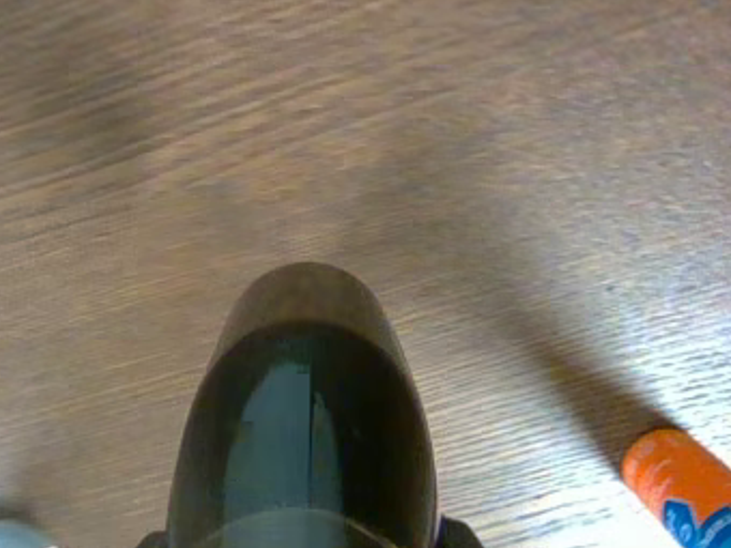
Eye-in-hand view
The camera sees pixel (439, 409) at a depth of 24.5 cm.
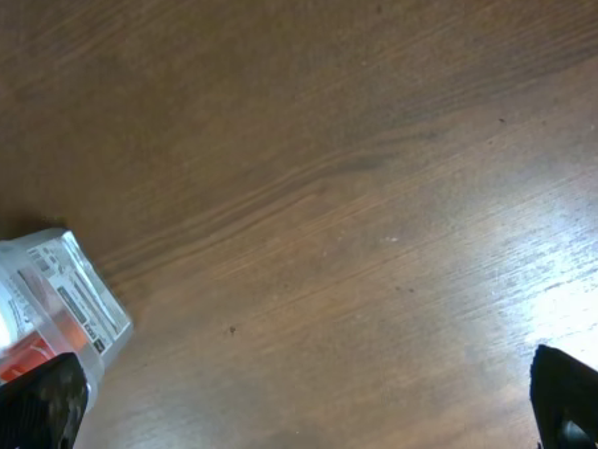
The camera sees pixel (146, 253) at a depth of 35.5 cm.
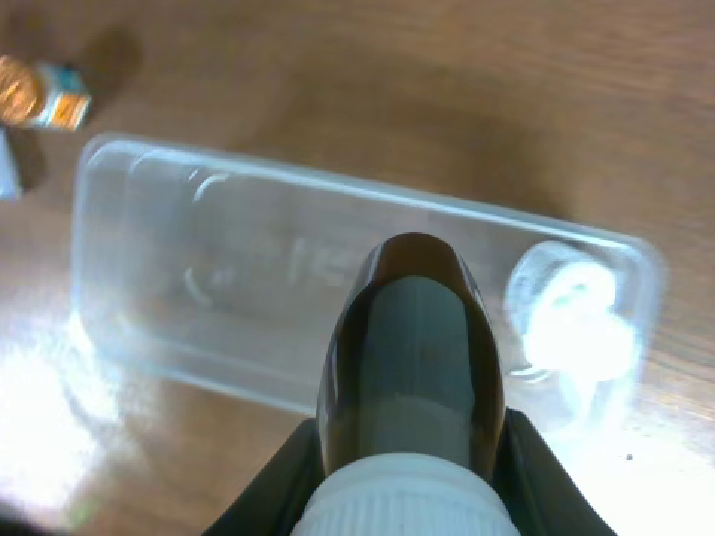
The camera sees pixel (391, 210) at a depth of 34.9 cm.
